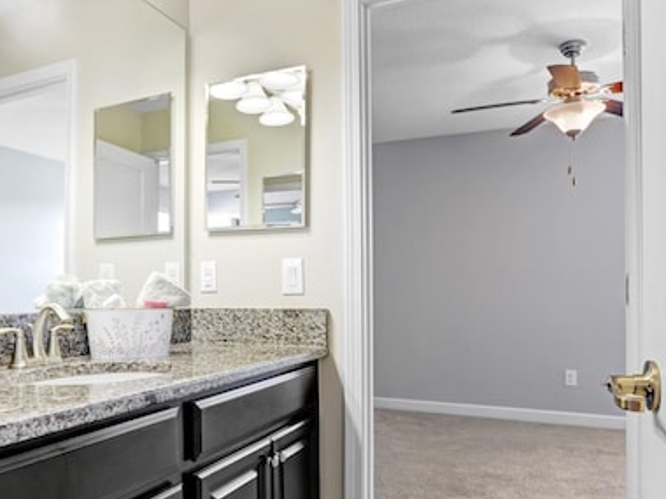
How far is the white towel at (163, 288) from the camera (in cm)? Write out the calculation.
Endpoints: (136, 298), (190, 298)
Real span ≈ 17.6 cm
Span in pixels = 190 − 136 = 54 px
Focal length ≈ 600 px
Depth = focal length × real span ÷ span in pixels = 600 × 17.6 ÷ 54 = 195.6 cm
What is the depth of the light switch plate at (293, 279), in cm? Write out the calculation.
Endpoints: (291, 257), (293, 295)
Real span ≈ 13.0 cm
Span in pixels = √((293 − 291)² + (295 − 257)²) = 38 px
Depth = focal length × real span ÷ span in pixels = 600 × 13.0 ÷ 38 = 205.3 cm
